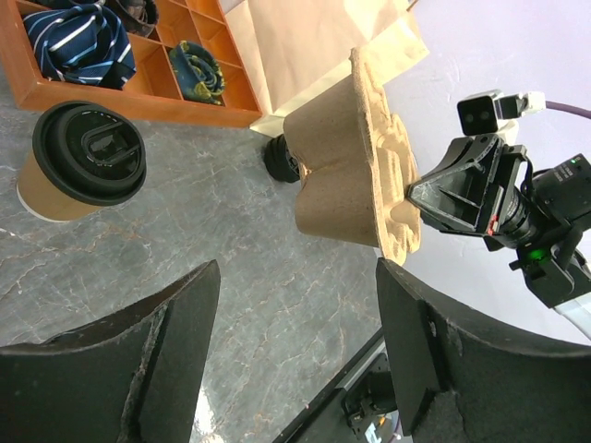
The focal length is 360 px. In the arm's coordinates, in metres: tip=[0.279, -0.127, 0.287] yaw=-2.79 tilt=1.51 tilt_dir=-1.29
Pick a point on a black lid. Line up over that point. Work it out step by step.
Black lid: at (89, 149)
Spot straight below the gripper: (46, 367)
Error right in the image ≈ -0.057 m (measured in the arm's xy plane; from this camera angle, the point appears right of the landing spot)
Error up in the image ≈ 0.137 m
Image right, in the arm's axes = (cos(yaw), sin(yaw)) = (cos(-2.79), sin(-2.79)) = (-0.939, -0.344)
Image up, in the arm's axes = (-sin(yaw), cos(yaw)) = (0.344, -0.939)
Move = error right × image right + error up × image up = -0.057 × (-0.939, -0.344) + 0.137 × (0.344, -0.939) = (0.101, -0.109) m
Target = tip + move = (0.279, -0.127) + (0.101, -0.109) = (0.380, -0.236) m
Length of the move = √(0.101² + (-0.109)²) = 0.149 m
Lined up to begin with (within 0.02 m)? 0.149 ≥ 0.02, so no
